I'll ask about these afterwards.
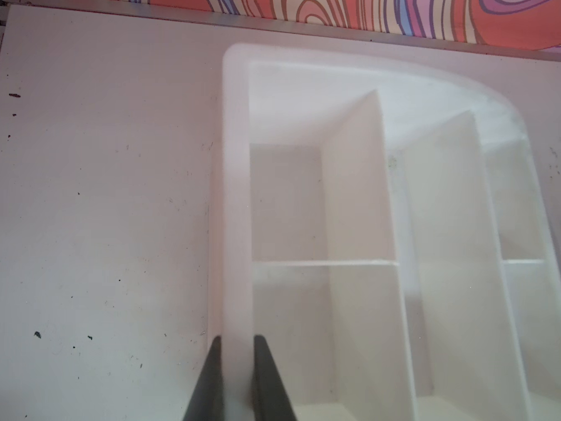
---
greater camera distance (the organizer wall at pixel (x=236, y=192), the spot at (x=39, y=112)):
spot at (x=39, y=112)
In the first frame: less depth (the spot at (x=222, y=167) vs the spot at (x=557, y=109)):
spot at (x=222, y=167)
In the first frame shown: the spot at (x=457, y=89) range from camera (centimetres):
18
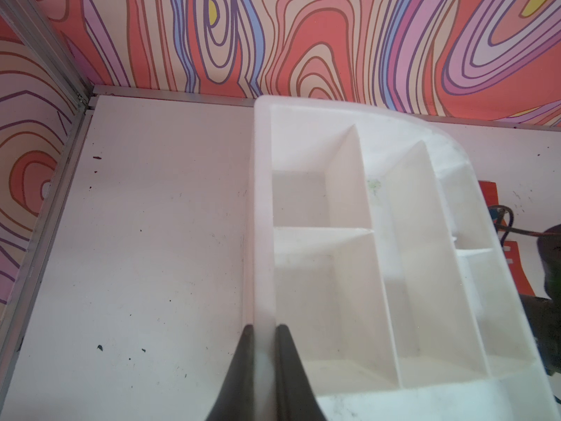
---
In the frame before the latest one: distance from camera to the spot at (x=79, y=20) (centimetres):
33
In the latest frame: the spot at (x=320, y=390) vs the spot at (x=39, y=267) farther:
spot at (x=39, y=267)
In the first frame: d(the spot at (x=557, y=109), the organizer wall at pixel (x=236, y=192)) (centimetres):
63
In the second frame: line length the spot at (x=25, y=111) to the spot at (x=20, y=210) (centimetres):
14
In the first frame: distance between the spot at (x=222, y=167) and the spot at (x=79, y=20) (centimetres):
41
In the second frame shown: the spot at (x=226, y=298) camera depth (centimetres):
34
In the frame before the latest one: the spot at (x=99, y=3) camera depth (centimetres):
35
